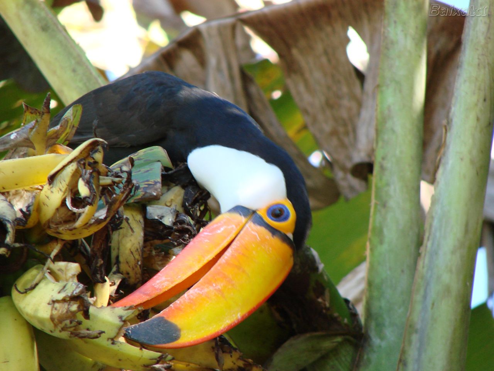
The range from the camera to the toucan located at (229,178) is 0.90 m.
